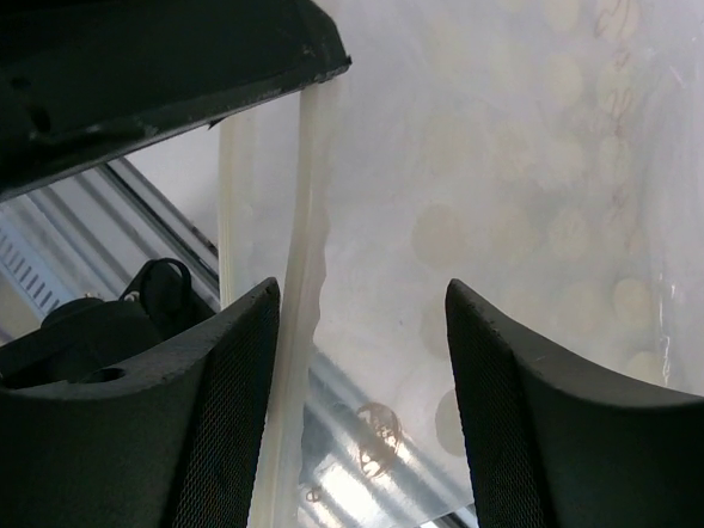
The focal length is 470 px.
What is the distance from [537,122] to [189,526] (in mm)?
275

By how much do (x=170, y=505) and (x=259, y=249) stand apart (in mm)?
269

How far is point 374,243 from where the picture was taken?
0.980 ft

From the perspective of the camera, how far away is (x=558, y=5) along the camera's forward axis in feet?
0.916

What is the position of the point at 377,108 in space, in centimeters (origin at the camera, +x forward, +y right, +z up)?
(30.0, 1.6, 10.0)

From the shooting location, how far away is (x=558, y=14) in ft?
0.913

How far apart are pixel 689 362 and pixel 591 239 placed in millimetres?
89

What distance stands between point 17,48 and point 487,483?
4.50 inches

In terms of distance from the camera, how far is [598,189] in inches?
10.72

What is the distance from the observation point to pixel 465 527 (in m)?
0.290

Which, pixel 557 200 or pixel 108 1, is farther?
pixel 557 200

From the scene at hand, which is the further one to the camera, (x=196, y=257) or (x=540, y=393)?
(x=196, y=257)

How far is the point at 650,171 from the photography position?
26.8cm

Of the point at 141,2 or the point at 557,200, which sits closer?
the point at 141,2

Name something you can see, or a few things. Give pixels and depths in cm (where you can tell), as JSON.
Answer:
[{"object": "bag", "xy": [524, 158], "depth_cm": 27.8}, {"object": "zipper", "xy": [299, 265]}]

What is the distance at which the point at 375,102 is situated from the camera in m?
0.300

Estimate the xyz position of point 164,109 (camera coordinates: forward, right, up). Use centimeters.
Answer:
(8.6, -3.5, 2.8)

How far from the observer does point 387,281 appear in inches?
11.65
